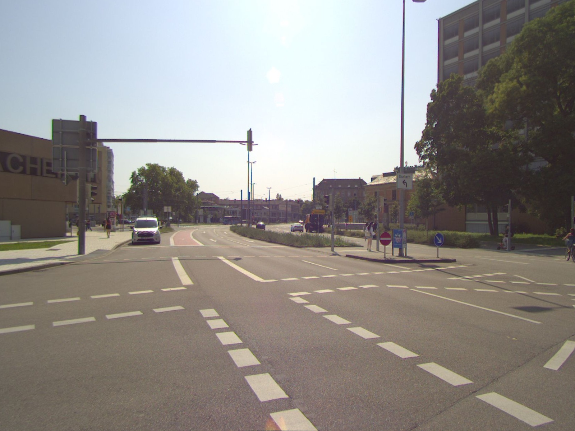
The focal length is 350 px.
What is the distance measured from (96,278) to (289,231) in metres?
17.7

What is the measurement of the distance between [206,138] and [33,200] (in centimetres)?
1782

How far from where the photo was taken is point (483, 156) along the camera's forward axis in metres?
30.8

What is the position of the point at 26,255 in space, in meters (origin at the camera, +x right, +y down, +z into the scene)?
(-10.06, 1.48, 13.42)

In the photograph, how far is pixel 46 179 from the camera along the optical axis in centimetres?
2778

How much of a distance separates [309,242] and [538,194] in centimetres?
2069

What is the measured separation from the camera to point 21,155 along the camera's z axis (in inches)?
1029

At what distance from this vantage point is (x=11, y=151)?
83.1 ft

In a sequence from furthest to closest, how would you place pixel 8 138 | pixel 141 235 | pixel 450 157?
pixel 450 157 → pixel 8 138 → pixel 141 235

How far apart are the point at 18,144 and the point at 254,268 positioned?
2503 cm

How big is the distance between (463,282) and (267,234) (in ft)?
70.5

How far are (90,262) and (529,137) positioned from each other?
3334 centimetres

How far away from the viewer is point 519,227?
44238 millimetres

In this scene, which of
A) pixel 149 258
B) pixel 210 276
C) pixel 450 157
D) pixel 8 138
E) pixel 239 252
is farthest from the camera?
pixel 450 157

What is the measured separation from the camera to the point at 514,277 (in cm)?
1066

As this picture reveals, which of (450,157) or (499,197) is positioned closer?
(499,197)

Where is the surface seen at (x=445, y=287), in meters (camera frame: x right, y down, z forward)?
(3.70, 1.63, 8.37)

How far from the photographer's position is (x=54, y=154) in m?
16.2

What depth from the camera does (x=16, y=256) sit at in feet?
41.9

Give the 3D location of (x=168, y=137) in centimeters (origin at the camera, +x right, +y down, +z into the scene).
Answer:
(-591, -372, 1751)

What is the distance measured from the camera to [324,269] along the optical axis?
35.8ft

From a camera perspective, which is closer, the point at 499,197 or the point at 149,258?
the point at 149,258

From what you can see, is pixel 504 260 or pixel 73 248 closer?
pixel 504 260
